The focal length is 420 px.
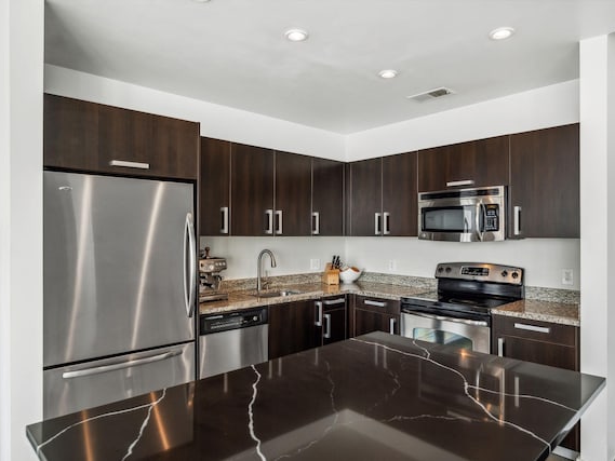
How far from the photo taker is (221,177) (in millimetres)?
3340

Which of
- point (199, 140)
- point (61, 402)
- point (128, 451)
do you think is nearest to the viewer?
point (128, 451)

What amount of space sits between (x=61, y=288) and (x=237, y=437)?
163 centimetres

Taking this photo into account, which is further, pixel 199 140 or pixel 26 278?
pixel 199 140

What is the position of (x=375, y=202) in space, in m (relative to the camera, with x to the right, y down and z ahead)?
(0.67, -0.27, 4.10)

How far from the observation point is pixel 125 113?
2.46 m

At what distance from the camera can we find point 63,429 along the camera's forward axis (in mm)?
1108

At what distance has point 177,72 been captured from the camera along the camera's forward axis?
3000 millimetres

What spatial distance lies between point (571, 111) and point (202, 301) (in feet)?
10.1

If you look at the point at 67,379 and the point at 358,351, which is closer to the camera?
the point at 358,351

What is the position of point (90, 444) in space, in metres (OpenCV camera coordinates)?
(-0.52, 0.51, 1.02)

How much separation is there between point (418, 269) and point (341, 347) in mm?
2506

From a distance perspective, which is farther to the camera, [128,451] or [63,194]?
[63,194]

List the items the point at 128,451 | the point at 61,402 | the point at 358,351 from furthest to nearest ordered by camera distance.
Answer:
the point at 61,402 → the point at 358,351 → the point at 128,451

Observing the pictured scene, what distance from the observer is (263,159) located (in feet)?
12.0

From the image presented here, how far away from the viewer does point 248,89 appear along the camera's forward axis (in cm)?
333

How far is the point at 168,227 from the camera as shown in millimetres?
2624

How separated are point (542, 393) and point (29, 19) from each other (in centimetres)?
269

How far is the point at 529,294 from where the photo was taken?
332cm

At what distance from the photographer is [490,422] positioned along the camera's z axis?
3.60 ft

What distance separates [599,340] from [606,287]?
31 centimetres

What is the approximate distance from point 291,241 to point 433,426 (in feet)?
10.9

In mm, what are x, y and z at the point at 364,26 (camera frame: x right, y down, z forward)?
(318, -1131, 2331)
